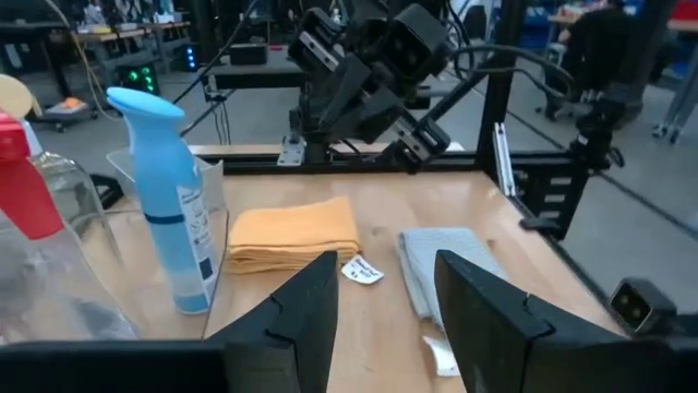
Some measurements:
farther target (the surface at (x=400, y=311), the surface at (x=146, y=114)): surface at (x=400, y=311)
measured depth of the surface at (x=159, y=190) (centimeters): 32
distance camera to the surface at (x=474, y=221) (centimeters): 58
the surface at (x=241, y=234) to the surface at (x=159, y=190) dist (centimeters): 17
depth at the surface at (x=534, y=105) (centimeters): 397
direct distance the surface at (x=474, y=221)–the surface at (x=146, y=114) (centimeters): 48
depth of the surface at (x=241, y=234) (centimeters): 49
